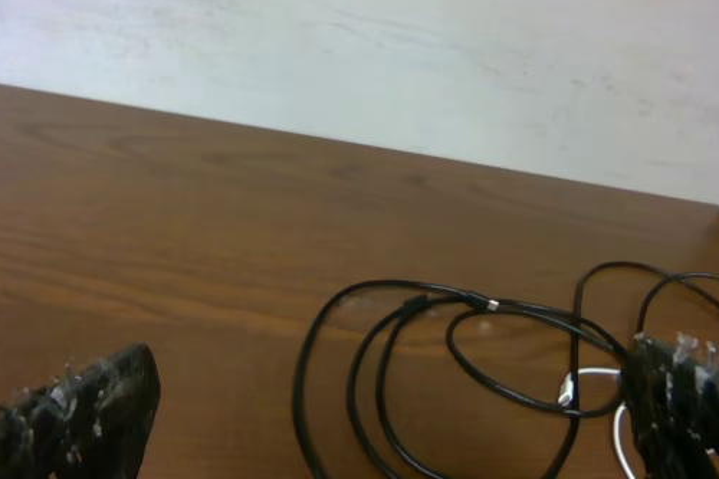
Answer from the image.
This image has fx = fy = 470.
**Question:** What is the Euclidean distance from the gripper fingertips to the wooden side board at pixel 163,229 (cm)? Round it.
**Answer:** 35 cm

